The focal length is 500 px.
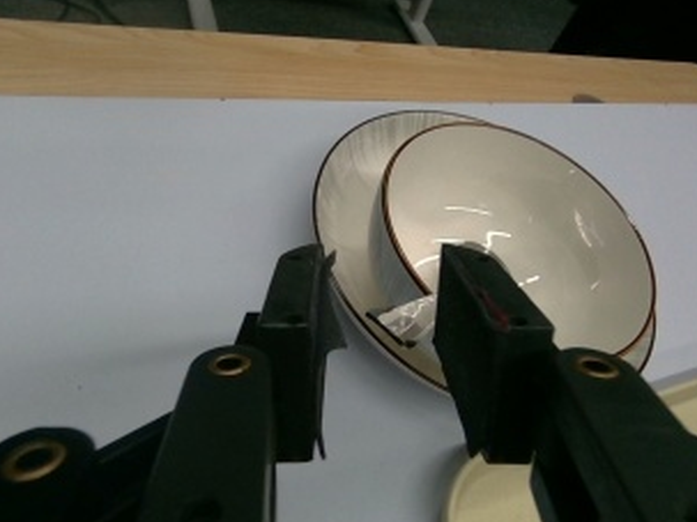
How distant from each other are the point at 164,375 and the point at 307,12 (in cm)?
160.7

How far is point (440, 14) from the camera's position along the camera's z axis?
1831 millimetres

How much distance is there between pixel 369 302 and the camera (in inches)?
8.33

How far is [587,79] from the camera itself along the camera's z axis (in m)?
0.490

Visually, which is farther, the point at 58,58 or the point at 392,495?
the point at 58,58

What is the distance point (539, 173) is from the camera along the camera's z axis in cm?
23.0

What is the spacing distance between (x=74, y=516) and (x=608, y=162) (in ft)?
1.325

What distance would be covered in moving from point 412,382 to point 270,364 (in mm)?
164

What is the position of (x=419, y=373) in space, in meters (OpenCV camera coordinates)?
(0.028, 0.044, 0.195)

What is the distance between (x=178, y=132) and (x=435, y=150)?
0.141 meters

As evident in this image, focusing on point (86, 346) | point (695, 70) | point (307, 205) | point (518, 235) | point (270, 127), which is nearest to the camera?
point (86, 346)

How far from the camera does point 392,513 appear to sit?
192mm

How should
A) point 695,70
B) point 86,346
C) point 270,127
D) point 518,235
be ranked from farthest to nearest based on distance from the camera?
point 695,70, point 270,127, point 518,235, point 86,346

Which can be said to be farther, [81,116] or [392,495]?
[81,116]

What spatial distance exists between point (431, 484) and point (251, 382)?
0.527 ft

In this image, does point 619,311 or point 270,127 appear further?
point 270,127

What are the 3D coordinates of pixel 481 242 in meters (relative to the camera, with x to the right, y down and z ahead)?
(0.063, -0.009, 0.238)

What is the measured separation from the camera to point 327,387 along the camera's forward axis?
0.213 meters

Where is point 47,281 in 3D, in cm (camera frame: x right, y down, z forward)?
(-12.5, 0.9, 20.2)

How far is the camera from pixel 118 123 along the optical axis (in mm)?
258

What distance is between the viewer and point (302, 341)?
3.04 inches

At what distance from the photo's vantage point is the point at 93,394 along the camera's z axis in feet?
0.604

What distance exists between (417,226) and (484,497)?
11.5 cm
